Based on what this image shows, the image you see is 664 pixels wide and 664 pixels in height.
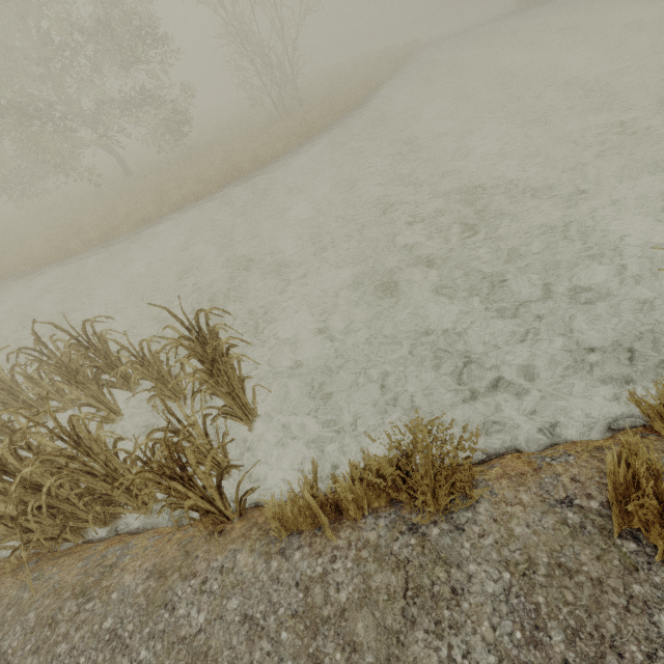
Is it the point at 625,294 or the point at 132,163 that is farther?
the point at 132,163

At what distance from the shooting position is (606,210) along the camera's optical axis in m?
5.43

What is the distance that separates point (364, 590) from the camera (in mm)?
2096

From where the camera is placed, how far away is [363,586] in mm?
2115

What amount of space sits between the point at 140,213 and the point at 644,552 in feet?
50.6

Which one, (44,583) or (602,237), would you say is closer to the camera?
(44,583)

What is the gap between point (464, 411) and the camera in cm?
363

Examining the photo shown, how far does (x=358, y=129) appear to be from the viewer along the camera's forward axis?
14141 millimetres

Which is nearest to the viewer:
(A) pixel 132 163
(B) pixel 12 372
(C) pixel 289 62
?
(B) pixel 12 372

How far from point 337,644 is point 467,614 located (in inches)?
30.5

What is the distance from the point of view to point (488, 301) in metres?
4.73

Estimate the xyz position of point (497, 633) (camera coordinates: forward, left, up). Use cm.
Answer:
(179, -89, -163)

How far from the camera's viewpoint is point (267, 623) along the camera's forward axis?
2127 millimetres

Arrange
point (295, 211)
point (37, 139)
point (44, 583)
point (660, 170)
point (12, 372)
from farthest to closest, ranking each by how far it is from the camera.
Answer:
1. point (37, 139)
2. point (295, 211)
3. point (660, 170)
4. point (12, 372)
5. point (44, 583)

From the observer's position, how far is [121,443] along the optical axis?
192 inches

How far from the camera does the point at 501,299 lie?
4.68m

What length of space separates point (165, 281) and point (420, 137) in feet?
30.2

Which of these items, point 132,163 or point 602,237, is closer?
point 602,237

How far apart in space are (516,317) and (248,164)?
43.2 ft

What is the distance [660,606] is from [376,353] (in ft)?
10.9

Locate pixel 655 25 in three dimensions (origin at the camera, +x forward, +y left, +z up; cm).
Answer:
(1283, -1249, 1185)

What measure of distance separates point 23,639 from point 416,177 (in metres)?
9.95

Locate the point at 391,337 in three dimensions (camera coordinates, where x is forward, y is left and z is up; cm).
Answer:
(478, -86, -8)
